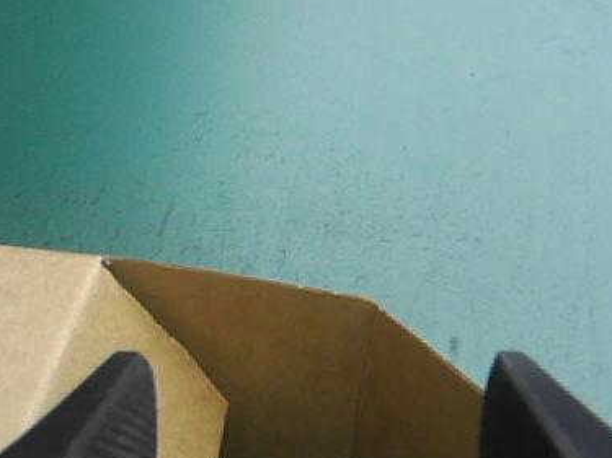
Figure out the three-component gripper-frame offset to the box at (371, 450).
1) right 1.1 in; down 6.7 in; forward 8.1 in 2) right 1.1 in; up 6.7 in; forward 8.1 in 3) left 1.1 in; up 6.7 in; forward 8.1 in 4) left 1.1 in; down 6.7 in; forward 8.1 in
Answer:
1) right 1.1 in; down 6.7 in; forward 8.1 in
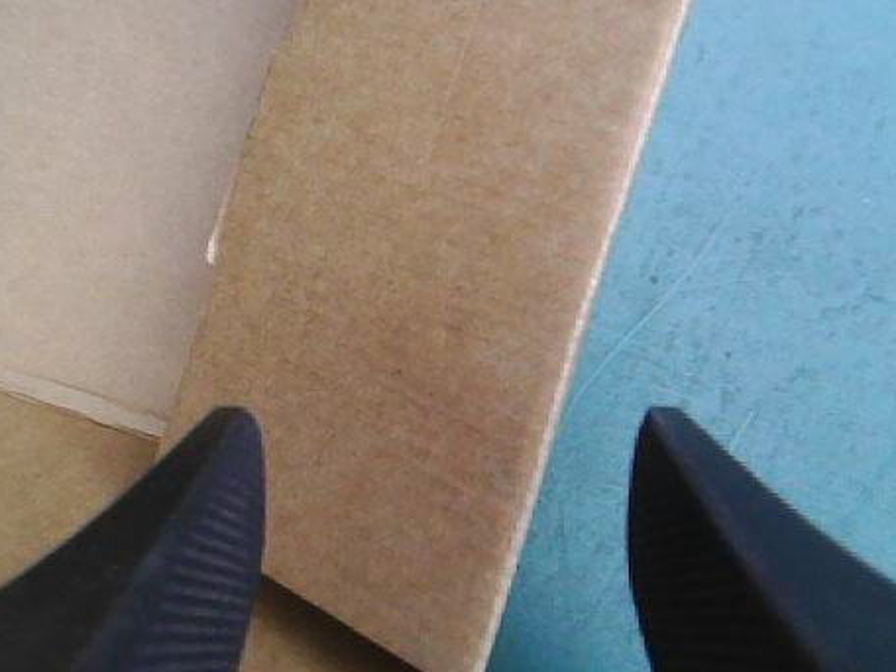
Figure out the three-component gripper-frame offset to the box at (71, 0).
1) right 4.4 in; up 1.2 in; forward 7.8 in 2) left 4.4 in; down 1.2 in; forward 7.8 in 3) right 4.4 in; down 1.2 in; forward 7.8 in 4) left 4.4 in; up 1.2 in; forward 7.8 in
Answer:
4) left 4.4 in; up 1.2 in; forward 7.8 in
